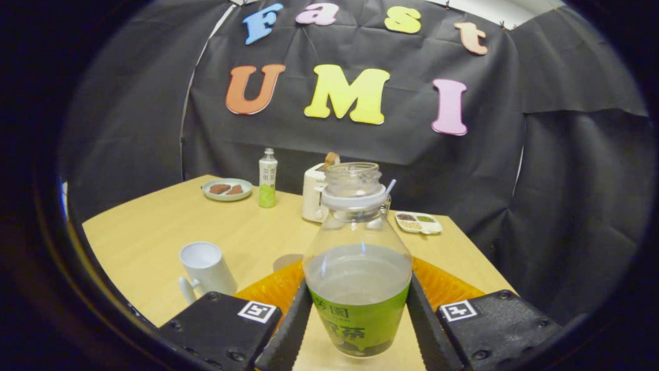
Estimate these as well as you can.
What's the distance from my viewpoint to the white cup at [206, 268]?
About 22.2 cm
Say whether the uncapped bottle at [358, 271] is located less than 4.9 cm from the camera that shot this.
Nope
Camera distance of the orange coaster at [274, 286]?
About 10.1 cm
